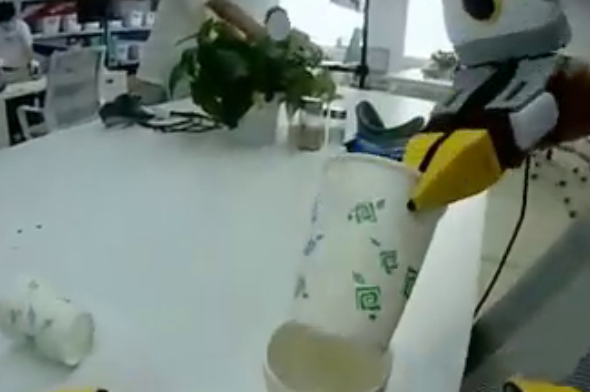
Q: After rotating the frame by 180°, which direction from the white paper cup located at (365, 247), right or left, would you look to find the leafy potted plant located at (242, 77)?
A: Right
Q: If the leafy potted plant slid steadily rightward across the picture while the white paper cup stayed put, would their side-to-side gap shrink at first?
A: Yes
